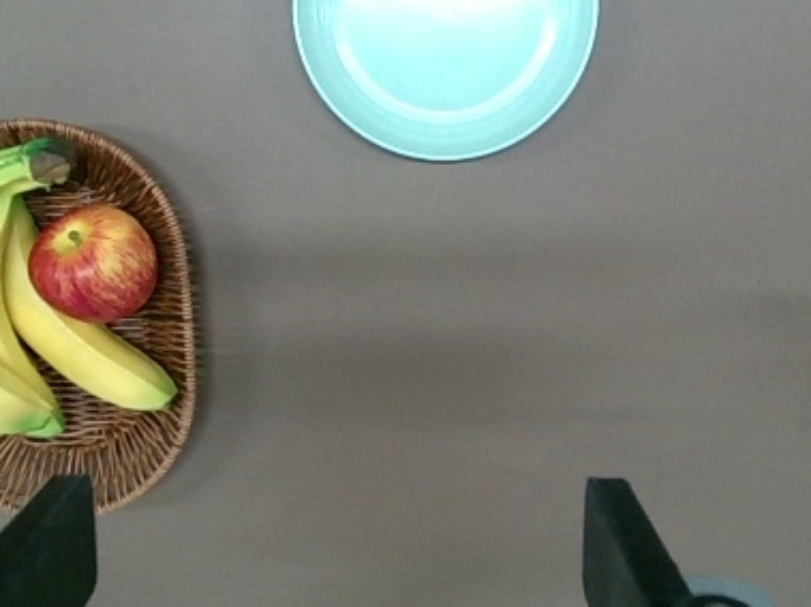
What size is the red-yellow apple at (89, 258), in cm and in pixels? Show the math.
Physical span ≈ 7.6 cm
Endpoints: (61, 216), (128, 316)
Span in the image = √((128 - 61)² + (316 - 216)²) = 120 px
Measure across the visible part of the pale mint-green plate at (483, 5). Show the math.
Physical span ≈ 19.8 cm
Endpoints: (294, 5), (598, 5)
Span in the image = 598 - 294 = 304 px
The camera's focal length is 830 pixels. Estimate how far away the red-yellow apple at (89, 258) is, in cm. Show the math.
Depth = focal length × physical span / span in the image = 830 × 7.6 / 120 = 52.6 cm
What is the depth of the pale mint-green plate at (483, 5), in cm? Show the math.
Depth = focal length × physical span / span in the image = 830 × 19.8 / 304 = 54.1 cm
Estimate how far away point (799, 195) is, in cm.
57.3
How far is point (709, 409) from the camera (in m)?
0.592
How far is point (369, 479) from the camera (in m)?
0.601
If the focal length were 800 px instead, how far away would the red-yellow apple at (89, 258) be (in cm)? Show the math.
Depth = focal length × physical span / span in the image = 800 × 7.6 / 120 = 50.7 cm
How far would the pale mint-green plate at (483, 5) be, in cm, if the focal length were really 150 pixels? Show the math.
Depth = focal length × physical span / span in the image = 150 × 19.8 / 304 = 9.8 cm
